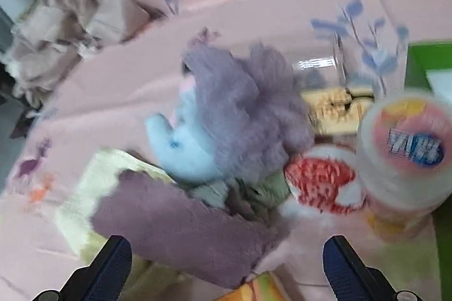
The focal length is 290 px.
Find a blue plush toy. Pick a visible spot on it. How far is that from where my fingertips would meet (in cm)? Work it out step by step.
Where the fingertips would meet: pixel (230, 241), depth ~ 12.9 cm
Blue plush toy: pixel (242, 120), depth ~ 18.7 cm
Ahead = object depth - fingertip depth = 18.7 - 12.9 = 5.8 cm
Right of the fingertips ~ 0.8 cm
Down from the fingertips ~ -6.2 cm
Distance = sqrt(ahead**2 + right**2 + down**2) = sqrt(5.8**2 + 0.8**2 + (-6.2)**2) = 8.5 cm
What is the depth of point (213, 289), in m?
0.225
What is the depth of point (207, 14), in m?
0.456
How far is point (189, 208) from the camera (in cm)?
19.3
